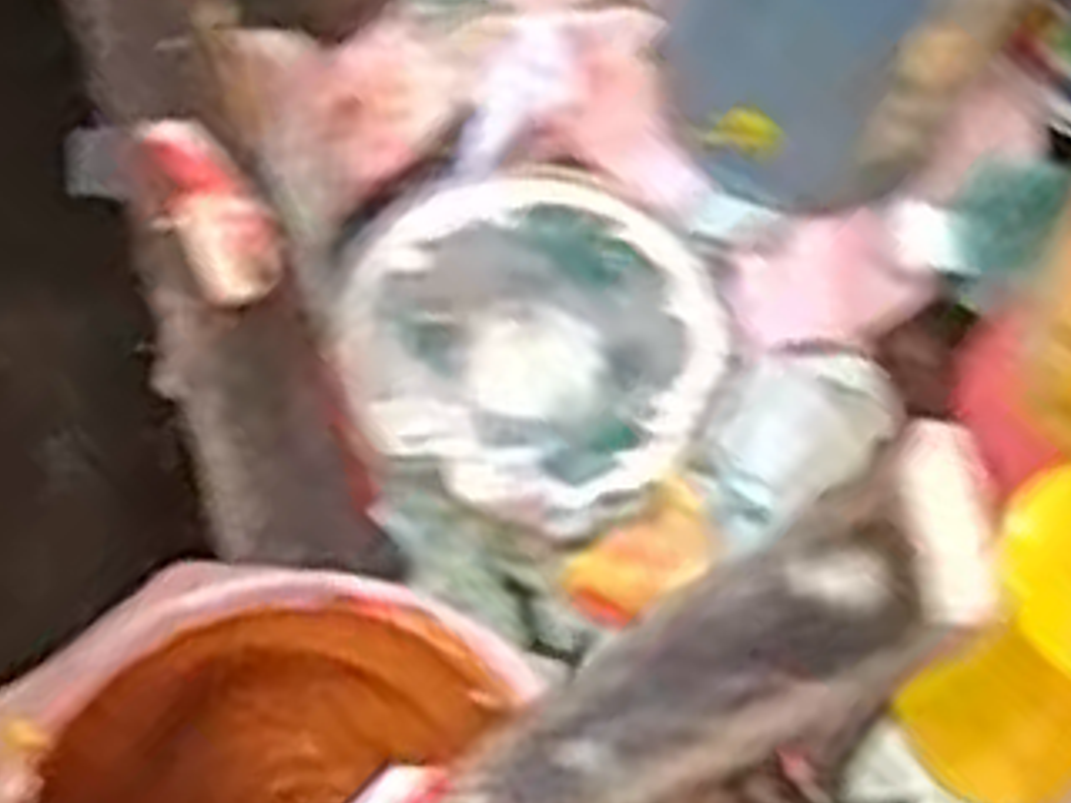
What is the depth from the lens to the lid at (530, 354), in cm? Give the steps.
Edge pixels: (330, 349), (734, 349)
Real size parallel to the image plane: about 11.6 cm
Size in the image = 734 - 330 = 404 px
Focal length: about 2080 px
Depth = focal length * real size / size in the image = 2080 * 11.6 / 404 = 59.7 cm
